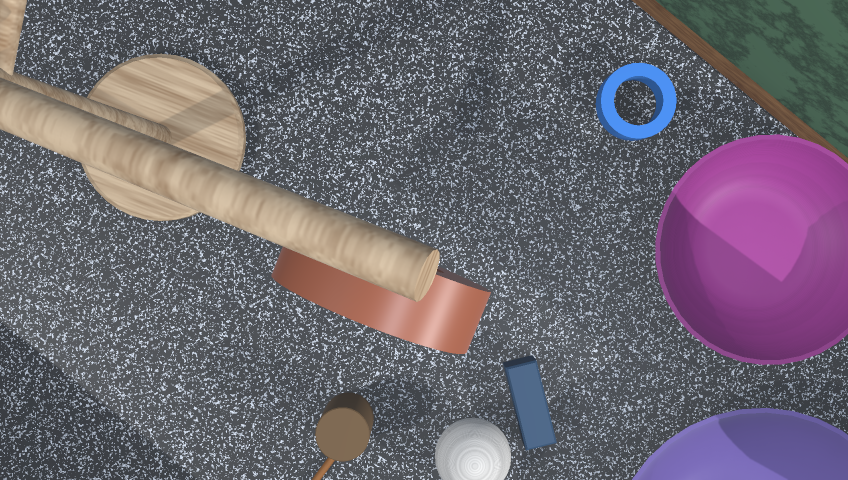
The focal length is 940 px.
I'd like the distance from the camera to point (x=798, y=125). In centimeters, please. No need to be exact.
151 cm
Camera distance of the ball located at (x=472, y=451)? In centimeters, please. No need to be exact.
59 cm
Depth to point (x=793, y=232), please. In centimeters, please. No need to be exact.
63 cm
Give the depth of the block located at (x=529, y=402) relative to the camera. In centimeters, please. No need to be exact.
61 cm
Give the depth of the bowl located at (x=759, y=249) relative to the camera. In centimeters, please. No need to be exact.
63 cm
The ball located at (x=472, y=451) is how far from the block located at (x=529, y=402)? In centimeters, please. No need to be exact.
5 cm
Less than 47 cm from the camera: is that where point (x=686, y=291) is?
No
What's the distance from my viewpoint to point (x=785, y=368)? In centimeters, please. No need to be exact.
64 cm
